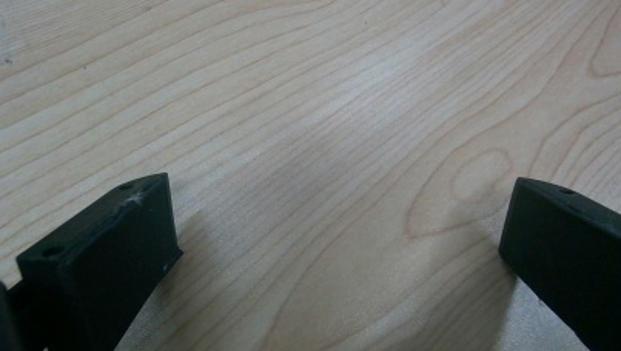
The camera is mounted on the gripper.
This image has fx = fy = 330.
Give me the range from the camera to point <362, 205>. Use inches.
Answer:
3.9 inches
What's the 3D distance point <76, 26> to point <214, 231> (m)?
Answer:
0.105 meters
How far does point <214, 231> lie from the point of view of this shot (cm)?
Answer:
9.5 centimeters
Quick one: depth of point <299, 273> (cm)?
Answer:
9.1 centimeters
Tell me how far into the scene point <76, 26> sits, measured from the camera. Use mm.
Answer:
129 millimeters
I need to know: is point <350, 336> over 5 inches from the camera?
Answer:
nope
